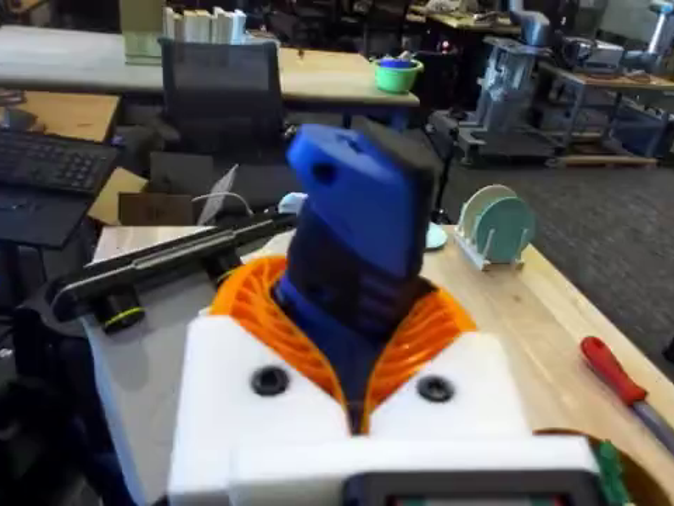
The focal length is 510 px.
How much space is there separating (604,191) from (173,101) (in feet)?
10.384

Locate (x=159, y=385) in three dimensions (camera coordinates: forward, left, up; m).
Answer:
(0.257, 0.088, -0.066)

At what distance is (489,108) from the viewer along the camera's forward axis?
398.8 centimetres

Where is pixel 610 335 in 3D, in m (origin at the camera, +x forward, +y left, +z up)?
(0.757, -0.406, -0.122)

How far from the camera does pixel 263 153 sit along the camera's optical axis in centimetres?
219.1

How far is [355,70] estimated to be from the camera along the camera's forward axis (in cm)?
276.0

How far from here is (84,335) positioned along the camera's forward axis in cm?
25.3

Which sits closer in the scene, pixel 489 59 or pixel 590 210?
pixel 590 210

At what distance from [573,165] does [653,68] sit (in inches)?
44.59

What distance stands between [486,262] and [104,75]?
1752 mm

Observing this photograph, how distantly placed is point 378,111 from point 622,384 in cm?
196.3

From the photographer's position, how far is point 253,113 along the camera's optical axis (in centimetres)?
217.2

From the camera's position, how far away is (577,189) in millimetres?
3762

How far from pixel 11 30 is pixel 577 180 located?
3739mm

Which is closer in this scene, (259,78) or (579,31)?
(259,78)

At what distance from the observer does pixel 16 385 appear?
0.291 metres

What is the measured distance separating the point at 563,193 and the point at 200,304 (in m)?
3.811

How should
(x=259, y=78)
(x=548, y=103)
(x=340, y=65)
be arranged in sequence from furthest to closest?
(x=548, y=103), (x=340, y=65), (x=259, y=78)

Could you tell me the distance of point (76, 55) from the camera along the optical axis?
86.53 inches

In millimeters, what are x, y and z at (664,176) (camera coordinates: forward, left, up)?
(4256, -2762, 646)

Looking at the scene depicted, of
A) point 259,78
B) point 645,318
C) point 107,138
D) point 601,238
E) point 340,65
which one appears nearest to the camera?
point 107,138

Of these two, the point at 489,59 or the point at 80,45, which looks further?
the point at 489,59

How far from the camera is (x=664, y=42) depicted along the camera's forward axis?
422.3 centimetres
